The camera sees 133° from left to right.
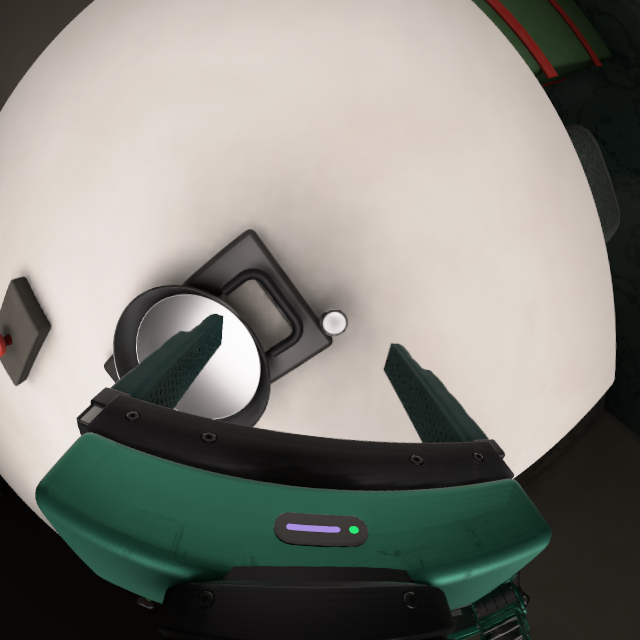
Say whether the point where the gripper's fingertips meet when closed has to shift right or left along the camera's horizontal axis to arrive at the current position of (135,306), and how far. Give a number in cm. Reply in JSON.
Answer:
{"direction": "left", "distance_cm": 16.3}

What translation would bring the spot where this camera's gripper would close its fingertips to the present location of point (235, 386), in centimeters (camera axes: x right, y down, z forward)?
(-7.6, 5.0, 6.2)

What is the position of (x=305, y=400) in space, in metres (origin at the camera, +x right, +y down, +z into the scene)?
(-0.017, 0.092, 0.307)

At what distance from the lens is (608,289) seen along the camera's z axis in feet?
0.939

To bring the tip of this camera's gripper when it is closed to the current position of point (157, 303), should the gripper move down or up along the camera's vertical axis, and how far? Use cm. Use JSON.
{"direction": "up", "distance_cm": 3.5}

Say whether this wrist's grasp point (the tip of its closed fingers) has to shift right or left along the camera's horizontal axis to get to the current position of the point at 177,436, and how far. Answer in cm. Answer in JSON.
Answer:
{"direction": "left", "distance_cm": 2.7}

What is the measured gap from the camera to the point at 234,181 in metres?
0.236

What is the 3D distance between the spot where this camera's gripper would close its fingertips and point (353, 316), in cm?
8.9

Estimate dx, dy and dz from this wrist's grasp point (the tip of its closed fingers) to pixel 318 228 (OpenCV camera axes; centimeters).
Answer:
(0.9, -10.6, 4.7)

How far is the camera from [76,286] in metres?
0.254

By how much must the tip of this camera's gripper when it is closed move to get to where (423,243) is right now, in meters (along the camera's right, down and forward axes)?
(0.116, -0.096, 0.054)

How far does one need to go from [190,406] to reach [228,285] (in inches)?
6.00

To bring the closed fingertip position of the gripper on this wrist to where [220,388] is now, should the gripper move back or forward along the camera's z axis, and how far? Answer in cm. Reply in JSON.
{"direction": "forward", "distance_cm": 6.2}

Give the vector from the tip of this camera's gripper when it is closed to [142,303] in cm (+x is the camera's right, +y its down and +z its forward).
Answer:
(-15.7, -3.4, 1.7)

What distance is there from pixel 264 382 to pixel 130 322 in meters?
0.149

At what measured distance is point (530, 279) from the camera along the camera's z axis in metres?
0.276

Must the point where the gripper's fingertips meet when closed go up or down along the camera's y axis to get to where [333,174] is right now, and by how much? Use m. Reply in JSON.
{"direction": "up", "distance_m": 0.158}

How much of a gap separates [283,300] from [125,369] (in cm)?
19.1

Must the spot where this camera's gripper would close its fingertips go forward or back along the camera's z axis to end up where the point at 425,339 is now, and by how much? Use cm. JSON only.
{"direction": "forward", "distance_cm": 8.4}

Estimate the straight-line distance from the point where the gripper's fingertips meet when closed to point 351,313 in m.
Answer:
0.087
